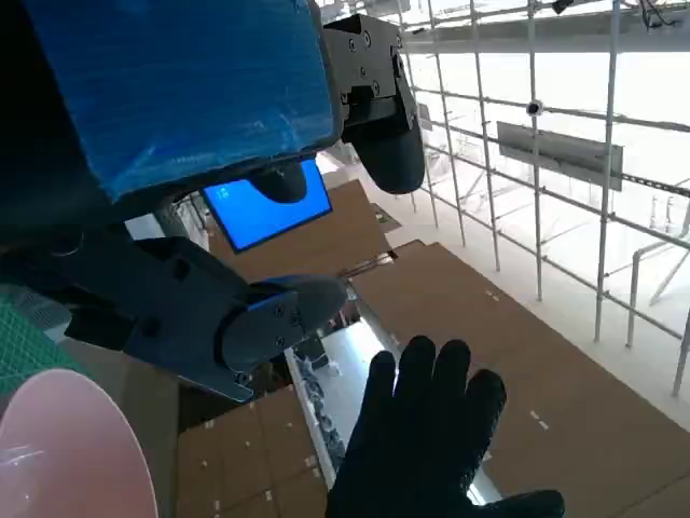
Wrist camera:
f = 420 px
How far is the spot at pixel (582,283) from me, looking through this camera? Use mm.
about 3354mm
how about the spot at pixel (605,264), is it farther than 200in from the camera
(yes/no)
no
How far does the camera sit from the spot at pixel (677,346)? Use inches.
about 109.0in
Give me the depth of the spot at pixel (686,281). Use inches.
about 106.0in
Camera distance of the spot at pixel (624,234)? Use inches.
about 117.1in
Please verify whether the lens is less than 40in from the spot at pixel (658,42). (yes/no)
no
